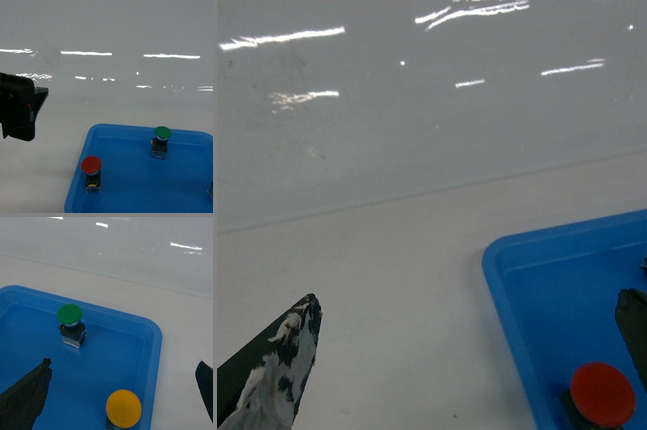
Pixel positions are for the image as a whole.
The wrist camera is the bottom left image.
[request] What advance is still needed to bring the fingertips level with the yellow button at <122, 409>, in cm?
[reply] 4.7
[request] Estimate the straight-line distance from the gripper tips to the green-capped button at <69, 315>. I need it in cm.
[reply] 18.7
